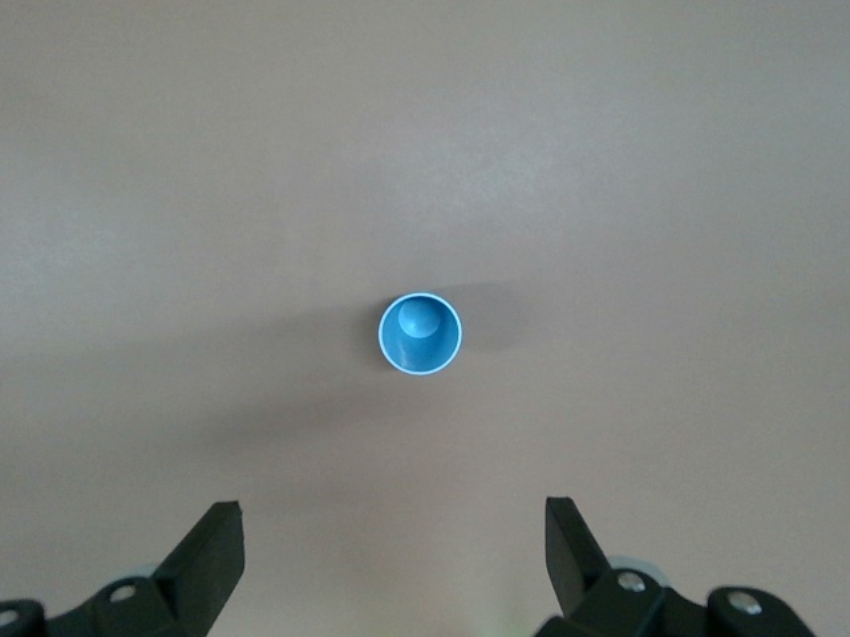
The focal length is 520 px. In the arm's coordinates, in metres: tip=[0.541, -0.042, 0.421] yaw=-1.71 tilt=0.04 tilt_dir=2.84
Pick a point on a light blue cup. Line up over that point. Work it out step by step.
Light blue cup: pixel (420, 332)
Going straight down, the gripper lands at: (417, 317)
Error right in the picture ≈ 0.003 m
Error up in the picture ≈ -0.017 m
Picture right, in the arm's axes = (cos(yaw), sin(yaw)) = (cos(-1.71), sin(-1.71)) = (-0.139, -0.990)
Picture up, in the arm's axes = (-sin(yaw), cos(yaw)) = (0.990, -0.139)
Move = error right * picture right + error up * picture up = 0.003 * (-0.139, -0.990) + (-0.017) * (0.990, -0.139) = (-0.017, -0.001) m
Target = tip + move = (0.541, -0.042) + (-0.017, -0.001) = (0.524, -0.043) m
Length of the move = sqrt((-0.017)^2 + (-0.001)^2) = 0.017 m
Lined up to begin with (within 0.02 m)? 0.017 < 0.02, so yes
